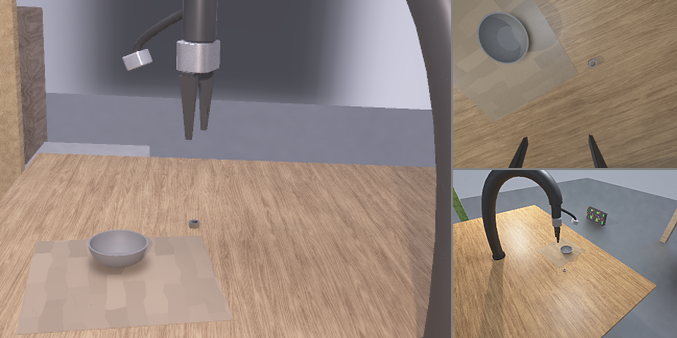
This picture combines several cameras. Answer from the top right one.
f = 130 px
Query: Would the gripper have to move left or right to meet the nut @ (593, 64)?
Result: Right.
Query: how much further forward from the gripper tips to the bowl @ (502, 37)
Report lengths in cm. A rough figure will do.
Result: Approximately 20 cm.
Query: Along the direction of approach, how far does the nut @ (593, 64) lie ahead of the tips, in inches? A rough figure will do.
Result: Approximately 8 in.
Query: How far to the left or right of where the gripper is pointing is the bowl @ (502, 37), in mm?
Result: Left: 121 mm.
